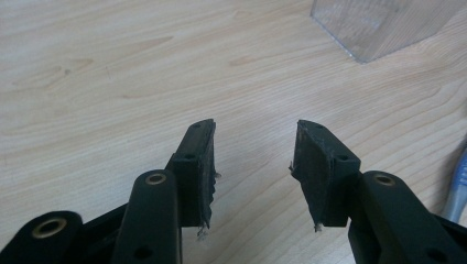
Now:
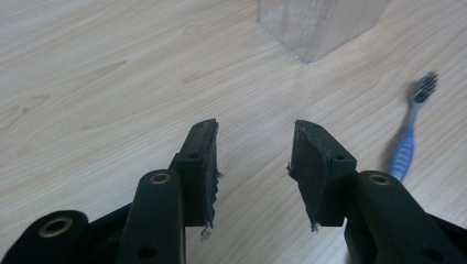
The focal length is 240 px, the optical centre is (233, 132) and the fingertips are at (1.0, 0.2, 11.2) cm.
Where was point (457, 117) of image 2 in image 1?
out of view
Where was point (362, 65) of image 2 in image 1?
[422, 72]
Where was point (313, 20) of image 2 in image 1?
[370, 20]
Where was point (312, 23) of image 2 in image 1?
[368, 23]
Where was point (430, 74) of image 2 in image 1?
out of view
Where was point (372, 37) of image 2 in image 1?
[433, 46]
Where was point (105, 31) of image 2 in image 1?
[154, 6]
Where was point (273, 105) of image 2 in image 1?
[323, 99]
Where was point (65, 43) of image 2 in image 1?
[114, 13]
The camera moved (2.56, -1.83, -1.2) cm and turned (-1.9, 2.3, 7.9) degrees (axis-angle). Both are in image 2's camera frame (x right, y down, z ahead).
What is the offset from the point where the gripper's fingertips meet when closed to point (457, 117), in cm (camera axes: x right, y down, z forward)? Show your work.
Match in image 1: out of view, so can't triangulate
Depth: about 19.6 cm
Right of the camera: about 18.5 cm
Down from the camera: about -1.3 cm
From the fingertips = (right, down, depth) - fingertips = (18.5, -1.3, 19.6) - (1.0, 0.2, 11.2) = (17.5, -1.5, 8.4) cm
Is that point where the fingertips would close? no
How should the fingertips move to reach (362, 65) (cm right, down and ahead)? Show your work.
Match in image 1: (422, 72)
Lens distortion: small
Corrected for the turn = (422, 72) rotated by (1.9, -2.3, -7.9) degrees = (398, 41)
Shift in x = 398 - 362 = 36 px
Pixels from centre = 398 - 233 = 165 px
Depth = (focal length * move right - pixels from centre * move ahead) / shift = (240 * 2.56 - 165 * (-1.2)) / 36 = (614.4 - (-198)) / 36 = 812.4 / 36 = 22.6 cm
Right of the camera: about 12.3 cm
Down from the camera: about -6.4 cm
From the fingertips = (right, down, depth) - fingertips = (12.3, -6.4, 22.6) - (1.0, 0.2, 11.2) = (11.3, -6.6, 11.4) cm
Is that point where the fingertips would close? no
